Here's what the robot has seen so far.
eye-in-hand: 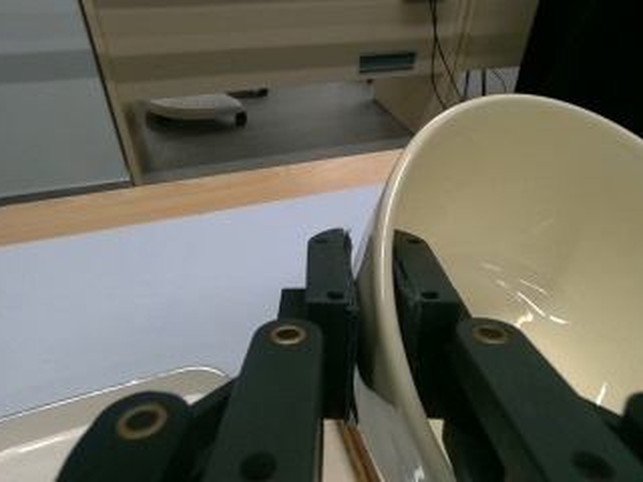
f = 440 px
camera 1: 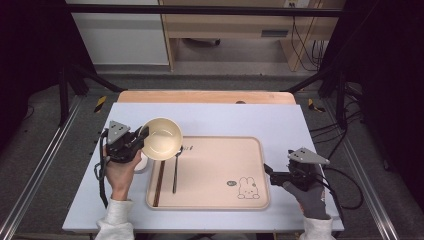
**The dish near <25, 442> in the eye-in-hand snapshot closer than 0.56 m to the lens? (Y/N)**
Y

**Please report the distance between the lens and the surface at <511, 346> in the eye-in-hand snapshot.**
It's 0.061 m away.

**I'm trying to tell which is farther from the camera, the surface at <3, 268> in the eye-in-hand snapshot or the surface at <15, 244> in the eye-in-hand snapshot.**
The surface at <15, 244> in the eye-in-hand snapshot, by depth.

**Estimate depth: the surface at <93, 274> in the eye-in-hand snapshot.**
0.333 m or so.

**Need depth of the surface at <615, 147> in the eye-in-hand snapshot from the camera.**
0.112 m from the camera.

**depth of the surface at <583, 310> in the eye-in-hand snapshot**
That's 0.132 m.

